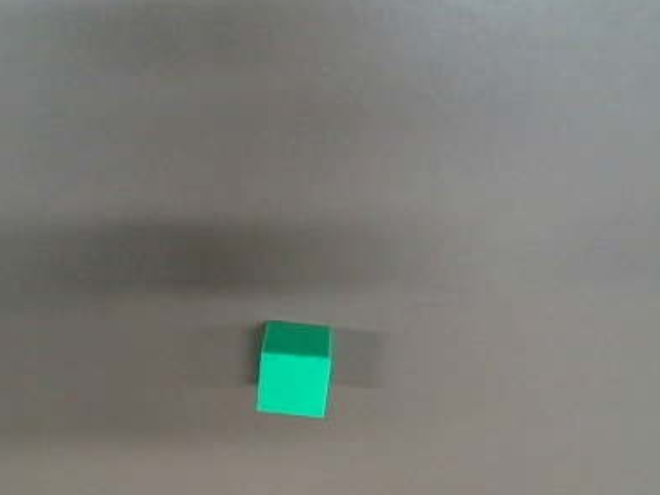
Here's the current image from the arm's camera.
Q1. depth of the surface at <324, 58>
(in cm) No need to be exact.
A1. 30

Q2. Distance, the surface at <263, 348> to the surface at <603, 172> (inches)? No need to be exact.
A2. 7

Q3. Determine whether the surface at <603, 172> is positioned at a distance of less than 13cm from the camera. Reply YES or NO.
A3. NO

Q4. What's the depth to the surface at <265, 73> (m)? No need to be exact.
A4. 0.31

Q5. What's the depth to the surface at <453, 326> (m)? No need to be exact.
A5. 0.35

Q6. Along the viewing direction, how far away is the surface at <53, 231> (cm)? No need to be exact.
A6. 34

